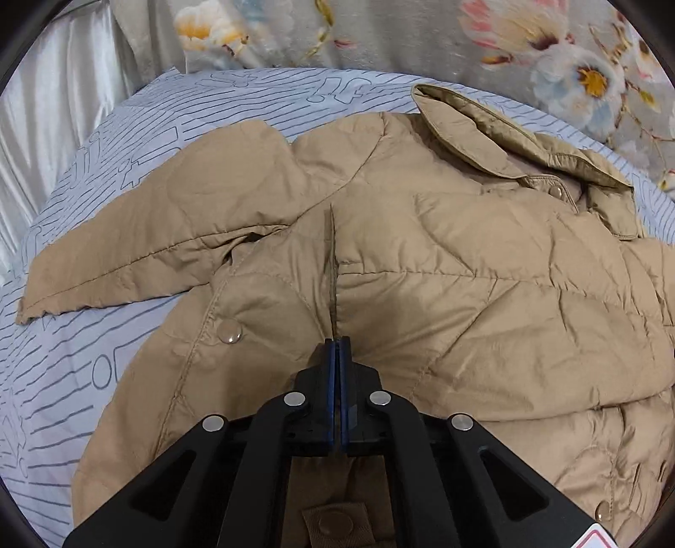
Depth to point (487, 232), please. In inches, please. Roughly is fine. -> Point (487, 232) has a depth from the camera of 6 inches.
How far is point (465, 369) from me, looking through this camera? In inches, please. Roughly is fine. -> The depth of point (465, 369) is 4 inches.
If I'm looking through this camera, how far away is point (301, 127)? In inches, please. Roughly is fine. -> The camera is separated from point (301, 127) by 11 inches.
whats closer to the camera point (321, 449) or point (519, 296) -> Of point (321, 449) and point (519, 296), the one in front from the camera's view is point (321, 449).
